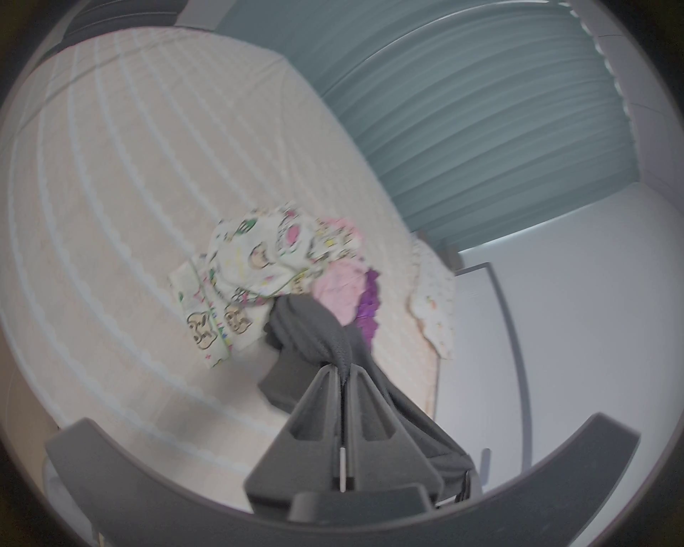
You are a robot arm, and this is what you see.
Along the viewing direction, how far away is point (474,235)?
A: 139.0 centimeters
B: 287.0 centimeters
A: 139.0 centimeters
Along the viewing direction, how far away is point (429,199)?
A: 1199.4 centimeters
B: 134.7 centimeters
C: 578.7 centimeters
D: 279.2 centimeters
B: 134.7 centimeters
Along the viewing direction, how far away is point (441,185)?
A: 49.0 centimeters
B: 78.0 centimeters
C: 124.1 centimeters
C: 124.1 centimeters
Along the viewing direction, how far away is point (345,184)?
A: 107.5 centimeters
B: 44.0 centimeters
C: 68.8 centimeters
D: 168.0 centimeters
C: 68.8 centimeters
